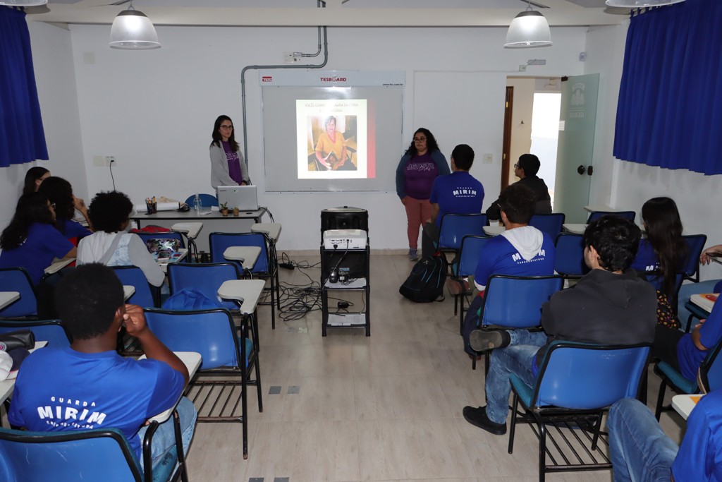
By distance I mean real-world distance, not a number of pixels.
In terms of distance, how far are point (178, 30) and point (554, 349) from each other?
19.3 feet

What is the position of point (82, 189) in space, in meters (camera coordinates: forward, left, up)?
(6.70, 3.40, 0.63)

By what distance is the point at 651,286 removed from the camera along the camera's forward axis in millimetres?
2205

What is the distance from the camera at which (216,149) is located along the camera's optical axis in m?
6.10

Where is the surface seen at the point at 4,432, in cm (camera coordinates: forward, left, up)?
(145, 94, -50)

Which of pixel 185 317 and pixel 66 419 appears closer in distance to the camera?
pixel 66 419

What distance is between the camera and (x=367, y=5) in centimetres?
618

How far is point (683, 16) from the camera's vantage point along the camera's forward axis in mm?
4602

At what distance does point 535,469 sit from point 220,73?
5.55 metres

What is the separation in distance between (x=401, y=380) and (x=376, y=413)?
45 centimetres

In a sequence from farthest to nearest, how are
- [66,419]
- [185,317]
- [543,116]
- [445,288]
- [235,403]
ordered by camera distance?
[543,116] > [445,288] > [235,403] > [185,317] > [66,419]

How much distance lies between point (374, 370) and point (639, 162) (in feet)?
11.4

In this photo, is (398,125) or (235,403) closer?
(235,403)

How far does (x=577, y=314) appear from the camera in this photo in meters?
2.21

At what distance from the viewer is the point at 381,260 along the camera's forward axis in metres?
6.71

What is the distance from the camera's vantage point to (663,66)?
4.85m

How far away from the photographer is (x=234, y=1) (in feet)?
20.6

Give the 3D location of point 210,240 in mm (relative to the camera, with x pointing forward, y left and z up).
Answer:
(4352, 1193, 6)

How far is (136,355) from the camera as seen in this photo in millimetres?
3635

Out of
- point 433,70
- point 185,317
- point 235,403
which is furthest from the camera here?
point 433,70

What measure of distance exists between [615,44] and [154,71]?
524cm

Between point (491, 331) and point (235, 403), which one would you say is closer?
point (491, 331)

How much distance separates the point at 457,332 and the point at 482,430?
55.6 inches
